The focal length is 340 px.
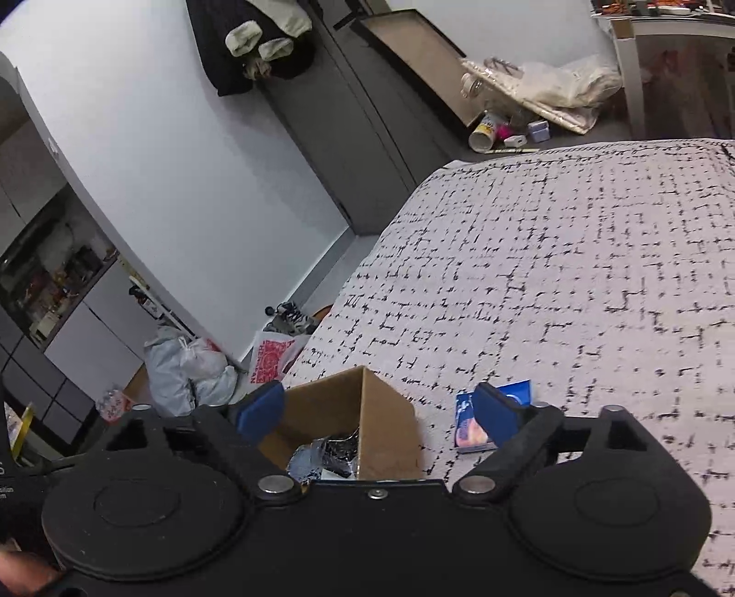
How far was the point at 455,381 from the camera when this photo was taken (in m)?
0.331

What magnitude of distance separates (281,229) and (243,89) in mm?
678

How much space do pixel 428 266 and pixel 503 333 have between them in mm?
177

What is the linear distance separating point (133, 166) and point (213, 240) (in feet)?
1.519

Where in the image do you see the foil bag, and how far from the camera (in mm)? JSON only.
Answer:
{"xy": [336, 448], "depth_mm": 283}

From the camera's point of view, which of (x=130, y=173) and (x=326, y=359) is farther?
(x=130, y=173)

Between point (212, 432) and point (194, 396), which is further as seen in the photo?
point (194, 396)

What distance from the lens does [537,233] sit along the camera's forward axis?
1.365 feet

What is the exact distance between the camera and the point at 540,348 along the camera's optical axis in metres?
0.300

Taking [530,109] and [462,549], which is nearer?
[462,549]

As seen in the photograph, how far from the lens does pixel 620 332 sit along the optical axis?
25.6 cm

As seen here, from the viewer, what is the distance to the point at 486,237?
0.469m

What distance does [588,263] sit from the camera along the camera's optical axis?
0.333 m

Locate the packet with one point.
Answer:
(464, 413)

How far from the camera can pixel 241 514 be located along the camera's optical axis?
0.046 m

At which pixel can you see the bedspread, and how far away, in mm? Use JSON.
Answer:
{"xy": [574, 257], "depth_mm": 351}

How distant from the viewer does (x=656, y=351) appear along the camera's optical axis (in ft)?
0.722

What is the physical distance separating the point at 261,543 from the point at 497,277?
0.395m

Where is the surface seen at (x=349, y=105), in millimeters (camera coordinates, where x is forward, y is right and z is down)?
(1234, -116, -808)

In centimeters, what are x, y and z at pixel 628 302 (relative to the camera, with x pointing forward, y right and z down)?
(26.8, 24.3, 0.0)
